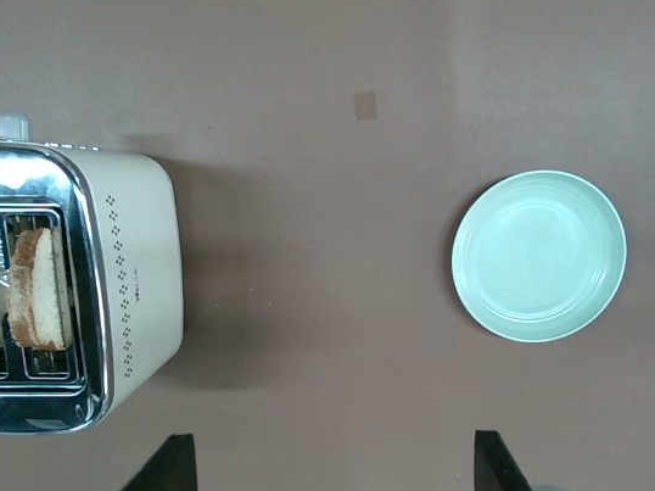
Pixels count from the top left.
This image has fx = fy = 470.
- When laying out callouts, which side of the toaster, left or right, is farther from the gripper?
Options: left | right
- left
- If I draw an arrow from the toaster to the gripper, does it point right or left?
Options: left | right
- right
